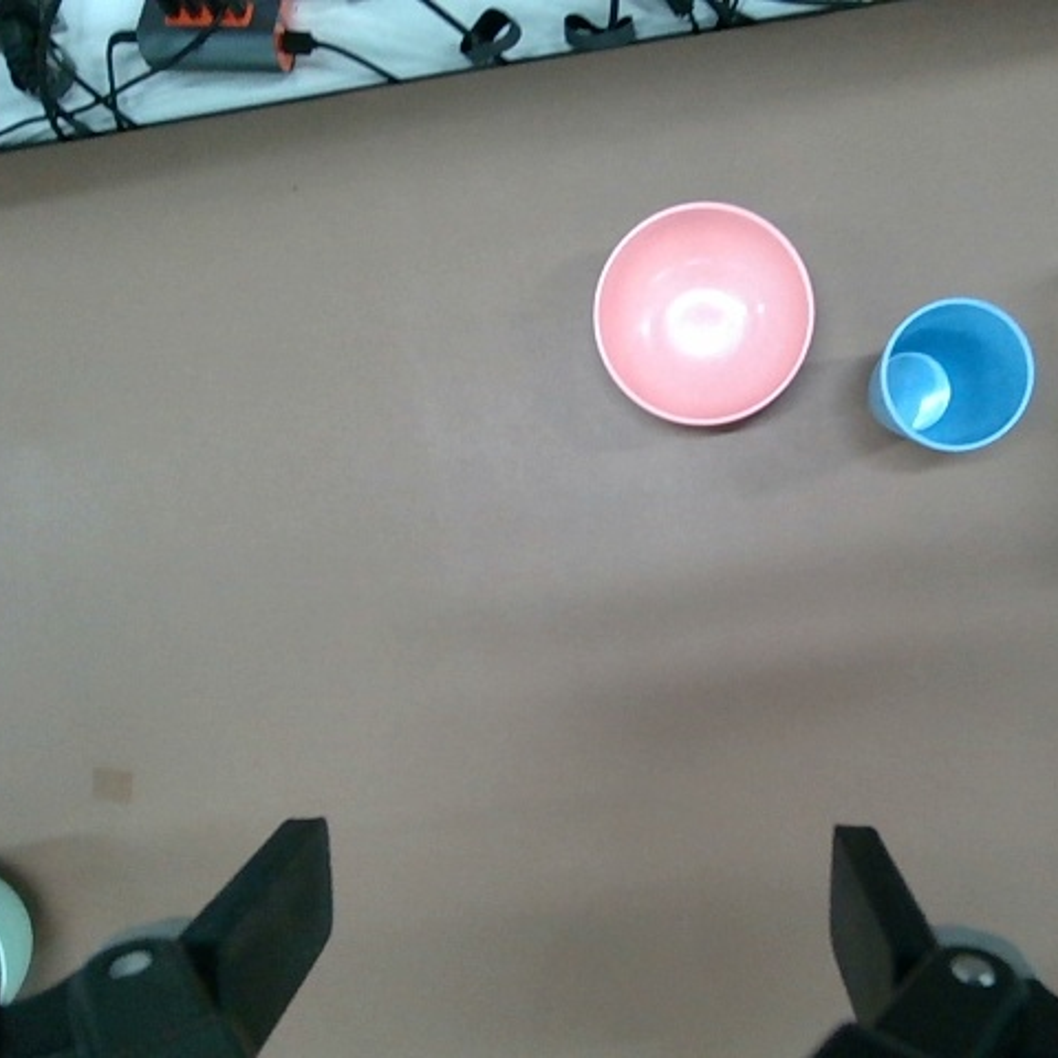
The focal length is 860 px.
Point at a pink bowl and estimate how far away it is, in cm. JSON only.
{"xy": [706, 303], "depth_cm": 56.9}
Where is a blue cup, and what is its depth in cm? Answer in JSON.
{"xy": [955, 375], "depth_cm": 55.9}
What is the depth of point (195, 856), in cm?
62.2
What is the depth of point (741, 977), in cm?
60.4
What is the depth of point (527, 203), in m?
0.581
